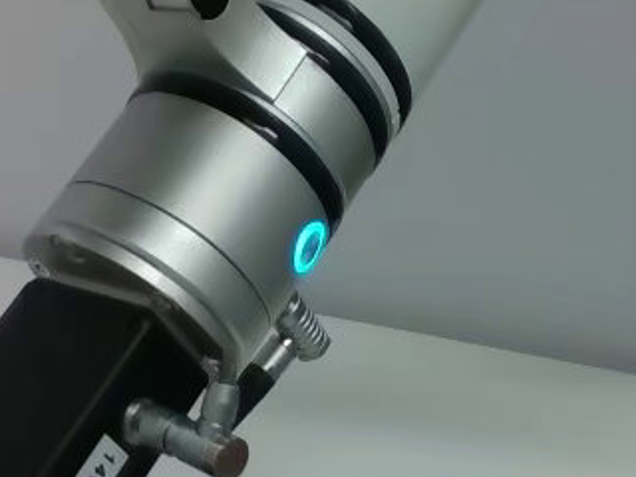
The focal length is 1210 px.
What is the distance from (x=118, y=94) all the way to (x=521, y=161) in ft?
0.904

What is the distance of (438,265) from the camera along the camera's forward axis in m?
0.828

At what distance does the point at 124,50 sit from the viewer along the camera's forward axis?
2.698 feet

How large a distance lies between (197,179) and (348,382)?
45.7 cm

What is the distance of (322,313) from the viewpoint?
0.849 metres

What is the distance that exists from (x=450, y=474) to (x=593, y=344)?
0.254 metres

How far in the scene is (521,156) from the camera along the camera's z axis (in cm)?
80.4

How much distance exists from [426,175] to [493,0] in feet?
0.392

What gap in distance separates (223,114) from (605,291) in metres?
0.593

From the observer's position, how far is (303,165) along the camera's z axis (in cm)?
27.4

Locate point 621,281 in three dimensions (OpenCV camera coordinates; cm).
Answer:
(20.3, 2.9, 81.8)

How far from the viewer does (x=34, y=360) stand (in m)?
0.257

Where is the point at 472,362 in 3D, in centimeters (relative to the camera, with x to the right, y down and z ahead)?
(9.9, 8.0, 77.4)

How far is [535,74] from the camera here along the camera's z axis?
2.597ft

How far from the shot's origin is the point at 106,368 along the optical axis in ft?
0.819

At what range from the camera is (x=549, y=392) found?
743 millimetres

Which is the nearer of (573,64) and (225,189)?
(225,189)

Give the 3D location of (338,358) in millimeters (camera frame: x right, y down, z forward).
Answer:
(13, 74, 744)

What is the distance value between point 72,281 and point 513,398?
0.497 metres
